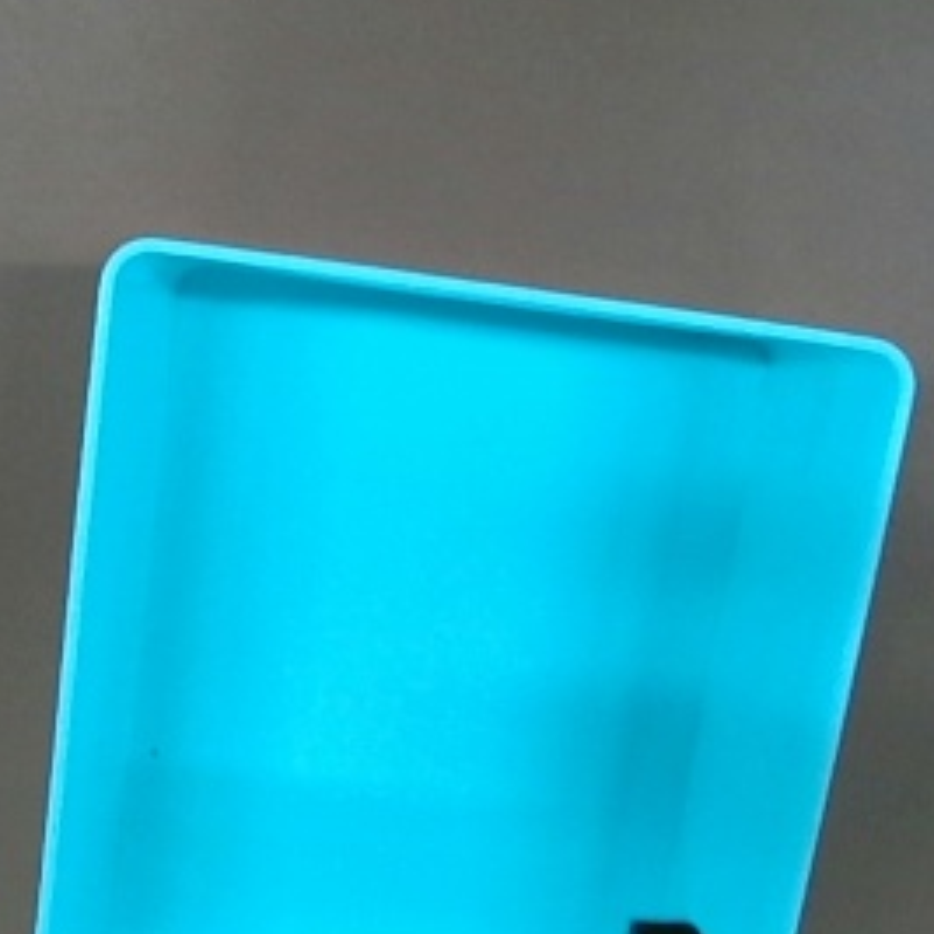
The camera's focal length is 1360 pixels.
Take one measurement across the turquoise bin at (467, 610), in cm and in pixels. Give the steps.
Actual size ≈ 22.9 cm
Opposite edges: (60, 713), (820, 811)
Size in pixels = sqrt((820 - 60)^2 + (811 - 713)^2) = 766 px
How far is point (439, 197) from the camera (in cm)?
47.8
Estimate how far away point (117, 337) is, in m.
0.390
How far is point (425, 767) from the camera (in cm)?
50.8
